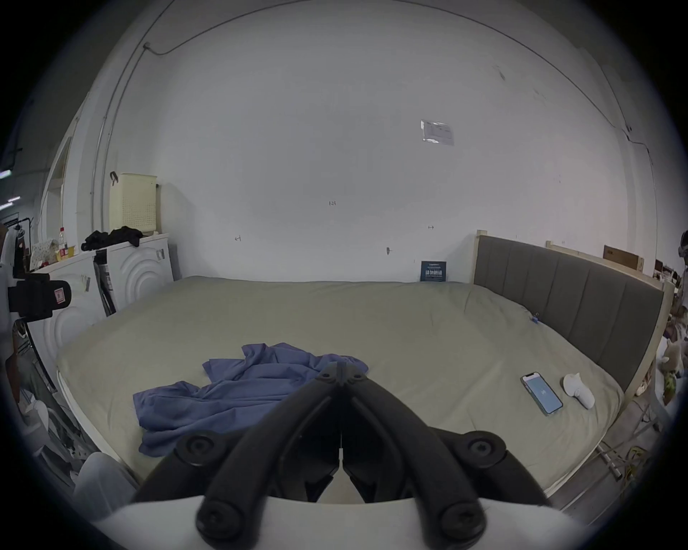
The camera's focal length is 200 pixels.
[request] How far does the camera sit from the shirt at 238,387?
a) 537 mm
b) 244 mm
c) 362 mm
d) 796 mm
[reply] c) 362 mm
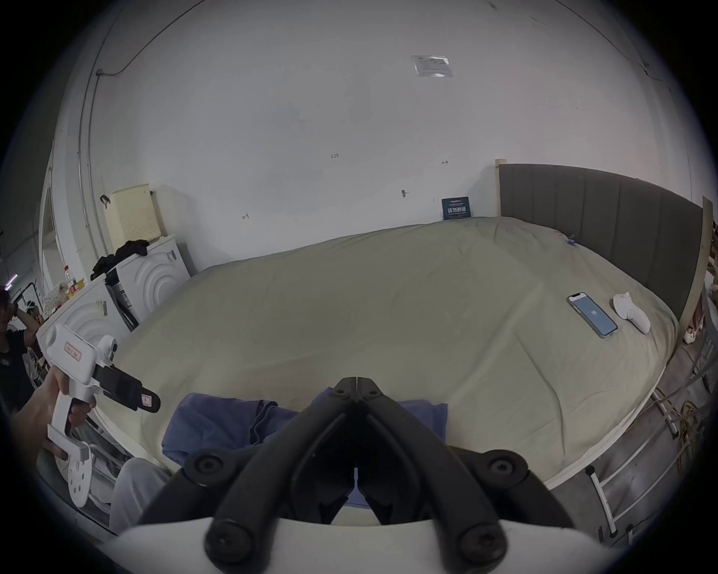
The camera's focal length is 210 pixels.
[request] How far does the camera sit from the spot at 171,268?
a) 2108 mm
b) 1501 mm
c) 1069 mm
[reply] c) 1069 mm
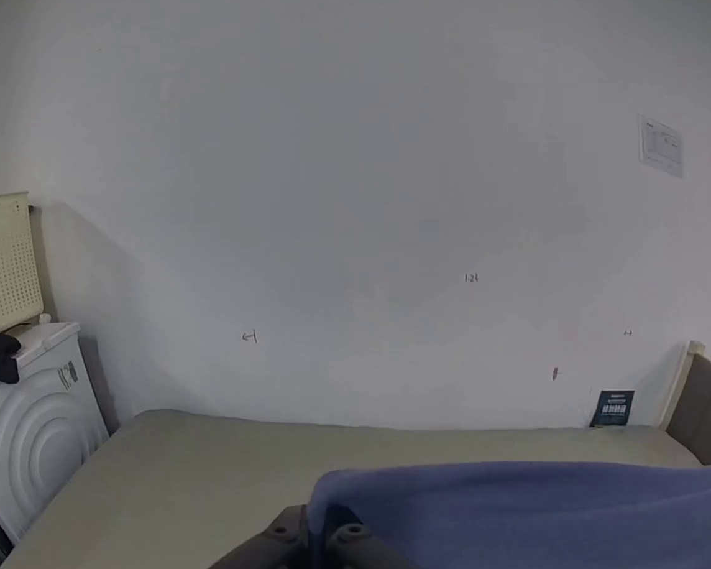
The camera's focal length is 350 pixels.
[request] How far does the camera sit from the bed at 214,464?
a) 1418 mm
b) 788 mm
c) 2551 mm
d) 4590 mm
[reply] b) 788 mm
